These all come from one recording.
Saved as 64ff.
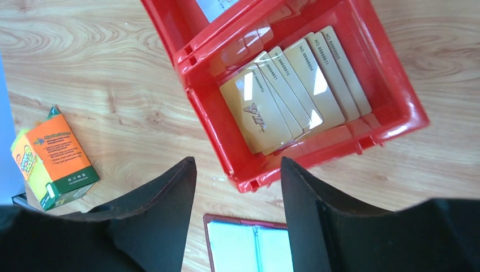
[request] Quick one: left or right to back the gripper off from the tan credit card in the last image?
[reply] Left.
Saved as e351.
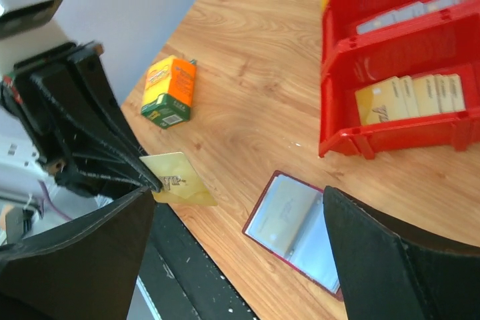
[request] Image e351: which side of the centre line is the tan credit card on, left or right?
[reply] Right.
